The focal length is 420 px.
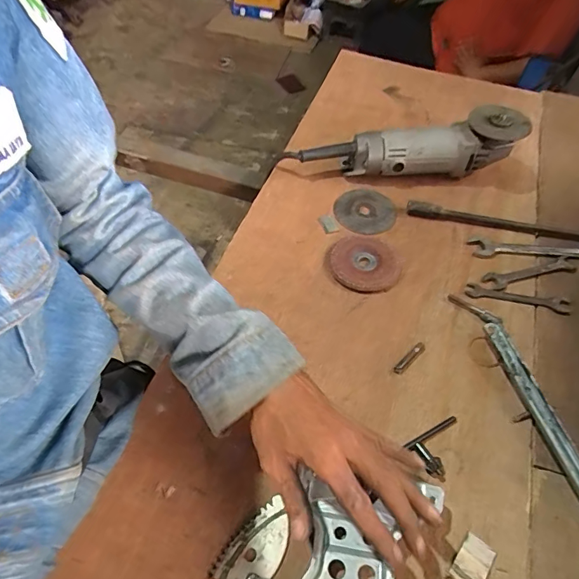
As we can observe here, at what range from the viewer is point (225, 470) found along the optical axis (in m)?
0.385

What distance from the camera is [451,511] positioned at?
1.199 ft

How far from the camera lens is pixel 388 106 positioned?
75.9cm

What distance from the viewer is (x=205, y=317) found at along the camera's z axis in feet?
1.174

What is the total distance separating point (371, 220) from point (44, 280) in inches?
16.88

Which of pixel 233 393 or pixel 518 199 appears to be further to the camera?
pixel 518 199

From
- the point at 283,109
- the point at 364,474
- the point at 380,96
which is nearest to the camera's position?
the point at 364,474

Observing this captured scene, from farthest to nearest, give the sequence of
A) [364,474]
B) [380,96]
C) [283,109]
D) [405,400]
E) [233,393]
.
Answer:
[283,109] → [380,96] → [405,400] → [233,393] → [364,474]

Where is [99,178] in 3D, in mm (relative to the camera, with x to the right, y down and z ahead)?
(-156, -90, 358)

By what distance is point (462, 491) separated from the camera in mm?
377

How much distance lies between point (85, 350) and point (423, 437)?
1.056 ft

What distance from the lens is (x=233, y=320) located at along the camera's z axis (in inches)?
14.43

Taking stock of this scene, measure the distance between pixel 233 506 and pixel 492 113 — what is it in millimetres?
601

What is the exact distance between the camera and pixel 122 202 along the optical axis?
38.5 cm

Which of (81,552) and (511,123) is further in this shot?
(511,123)

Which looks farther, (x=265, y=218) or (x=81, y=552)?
(x=265, y=218)

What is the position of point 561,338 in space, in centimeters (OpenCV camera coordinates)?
(31.9, 5.8, 48.2)

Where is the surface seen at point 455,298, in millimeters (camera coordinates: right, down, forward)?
(203, 11, 509)

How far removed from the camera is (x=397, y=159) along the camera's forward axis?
0.599 m

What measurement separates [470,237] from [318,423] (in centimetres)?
37.4

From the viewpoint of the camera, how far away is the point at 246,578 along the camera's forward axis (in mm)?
331

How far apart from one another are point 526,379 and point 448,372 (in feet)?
0.253

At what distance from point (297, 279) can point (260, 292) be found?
0.161 feet
